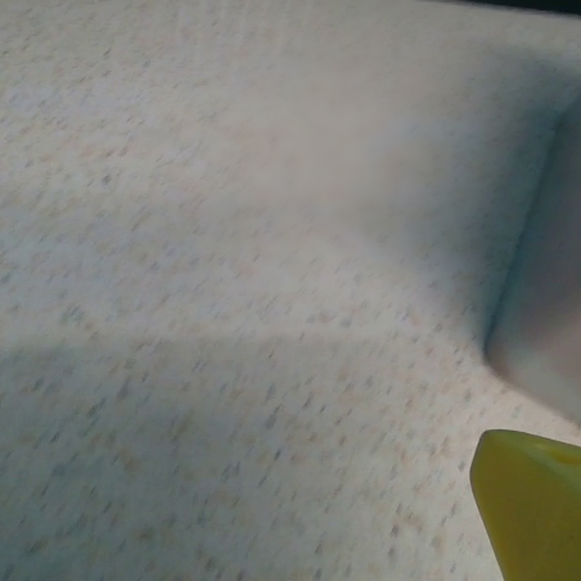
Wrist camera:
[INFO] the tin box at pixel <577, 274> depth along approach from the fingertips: 80 mm
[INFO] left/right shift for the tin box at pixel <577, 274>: right 117 mm
